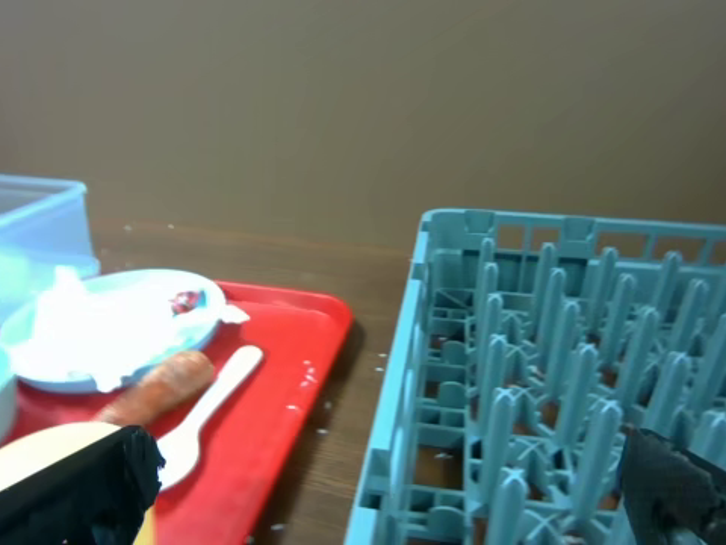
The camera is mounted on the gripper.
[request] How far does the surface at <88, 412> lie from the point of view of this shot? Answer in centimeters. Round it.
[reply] about 37 centimeters
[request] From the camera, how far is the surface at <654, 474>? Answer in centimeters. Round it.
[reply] about 8 centimeters
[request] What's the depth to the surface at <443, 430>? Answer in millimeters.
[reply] about 328 millimeters
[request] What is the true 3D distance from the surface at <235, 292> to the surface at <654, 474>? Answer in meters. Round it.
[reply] about 0.47 meters
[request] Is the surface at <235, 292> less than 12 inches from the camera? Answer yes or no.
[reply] no
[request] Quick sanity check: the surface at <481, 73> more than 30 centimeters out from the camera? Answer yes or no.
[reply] yes
